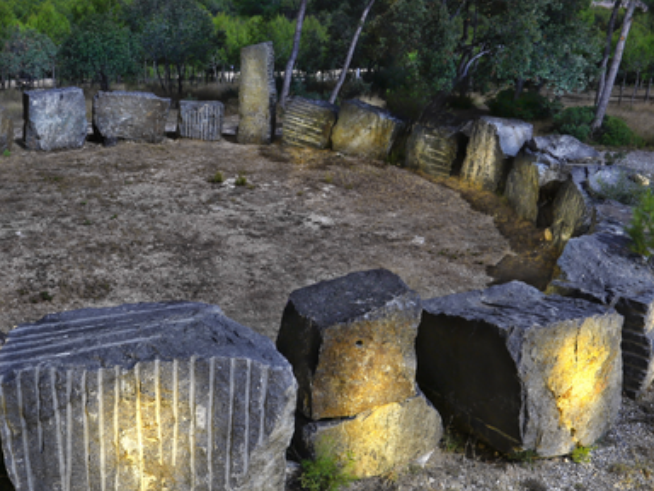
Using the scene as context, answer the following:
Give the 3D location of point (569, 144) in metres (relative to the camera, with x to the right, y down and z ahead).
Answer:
(4.15, -1.85, 11.75)

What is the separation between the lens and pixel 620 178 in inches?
377

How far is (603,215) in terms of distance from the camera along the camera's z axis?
26.9 feet

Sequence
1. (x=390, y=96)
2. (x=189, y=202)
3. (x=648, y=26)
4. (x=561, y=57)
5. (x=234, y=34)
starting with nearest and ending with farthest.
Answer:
(x=189, y=202) → (x=561, y=57) → (x=390, y=96) → (x=234, y=34) → (x=648, y=26)

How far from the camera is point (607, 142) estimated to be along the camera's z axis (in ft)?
72.6

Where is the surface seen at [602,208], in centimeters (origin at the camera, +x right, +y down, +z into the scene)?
(336, -50, 851)

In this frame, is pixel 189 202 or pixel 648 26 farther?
pixel 648 26

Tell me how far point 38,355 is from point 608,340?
4.17 m

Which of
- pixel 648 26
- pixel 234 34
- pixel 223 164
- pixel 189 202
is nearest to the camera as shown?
pixel 189 202

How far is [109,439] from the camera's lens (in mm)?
3457

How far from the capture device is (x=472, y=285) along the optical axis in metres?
8.44

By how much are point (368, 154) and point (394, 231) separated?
4867 mm

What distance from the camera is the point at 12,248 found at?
8053 millimetres

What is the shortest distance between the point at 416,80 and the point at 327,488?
1750 cm

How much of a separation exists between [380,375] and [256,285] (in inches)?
137

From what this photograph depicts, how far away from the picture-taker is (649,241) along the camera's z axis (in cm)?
710

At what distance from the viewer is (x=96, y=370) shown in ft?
11.0

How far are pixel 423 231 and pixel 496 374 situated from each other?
223 inches

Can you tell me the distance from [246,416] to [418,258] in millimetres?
5830

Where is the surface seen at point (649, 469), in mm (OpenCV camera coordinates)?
(2312, 1649, 5189)

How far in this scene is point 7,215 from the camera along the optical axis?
9290 mm

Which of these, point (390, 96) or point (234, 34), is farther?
point (234, 34)

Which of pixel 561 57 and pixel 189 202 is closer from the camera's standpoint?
pixel 189 202
